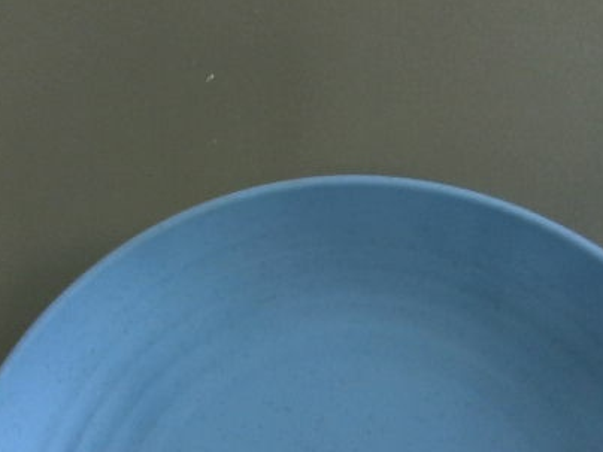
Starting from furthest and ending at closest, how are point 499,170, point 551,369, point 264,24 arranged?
point 264,24 > point 499,170 > point 551,369

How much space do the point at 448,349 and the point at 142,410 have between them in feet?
0.30

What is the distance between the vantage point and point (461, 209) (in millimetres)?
180

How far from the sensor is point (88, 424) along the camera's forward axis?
20.0 cm

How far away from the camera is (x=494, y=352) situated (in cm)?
19.1

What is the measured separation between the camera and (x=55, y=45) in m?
0.24

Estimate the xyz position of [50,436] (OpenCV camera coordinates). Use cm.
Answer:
(-7.2, 6.0, 19.4)

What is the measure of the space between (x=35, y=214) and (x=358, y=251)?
0.368 feet

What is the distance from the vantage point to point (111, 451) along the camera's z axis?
202 mm

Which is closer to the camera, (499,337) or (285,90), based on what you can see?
(499,337)

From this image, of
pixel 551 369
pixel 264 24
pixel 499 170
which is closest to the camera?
pixel 551 369

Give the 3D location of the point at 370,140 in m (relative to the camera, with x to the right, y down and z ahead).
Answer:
(0.022, -0.026, 0.218)

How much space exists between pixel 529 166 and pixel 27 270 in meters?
0.16

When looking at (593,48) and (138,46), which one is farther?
(138,46)

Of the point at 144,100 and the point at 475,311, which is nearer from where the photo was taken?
the point at 475,311

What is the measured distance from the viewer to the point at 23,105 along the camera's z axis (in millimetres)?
241

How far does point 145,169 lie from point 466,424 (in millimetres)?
128

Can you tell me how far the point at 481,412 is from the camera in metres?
0.19

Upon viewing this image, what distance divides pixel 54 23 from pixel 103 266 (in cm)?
10.5

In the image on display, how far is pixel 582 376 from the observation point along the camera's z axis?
181mm

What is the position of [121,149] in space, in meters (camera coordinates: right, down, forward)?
(-0.060, -0.025, 0.232)

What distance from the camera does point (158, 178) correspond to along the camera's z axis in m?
0.23

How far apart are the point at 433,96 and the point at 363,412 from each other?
99 millimetres
